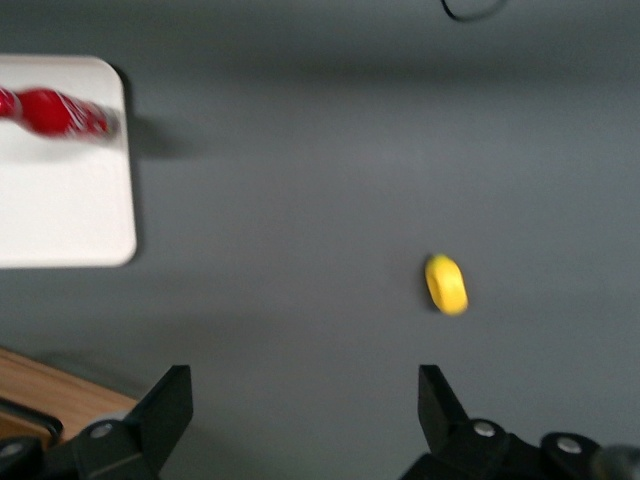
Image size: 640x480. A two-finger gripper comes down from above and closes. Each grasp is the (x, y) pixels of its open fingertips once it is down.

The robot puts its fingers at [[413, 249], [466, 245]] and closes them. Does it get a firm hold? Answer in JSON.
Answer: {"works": false, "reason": "misses"}

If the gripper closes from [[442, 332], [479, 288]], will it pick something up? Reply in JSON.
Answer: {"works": false, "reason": "slips"}

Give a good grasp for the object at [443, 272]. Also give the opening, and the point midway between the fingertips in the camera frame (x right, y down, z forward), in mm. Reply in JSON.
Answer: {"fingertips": [[415, 290], [469, 276]], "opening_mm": 81, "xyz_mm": [170, 62, 556]}

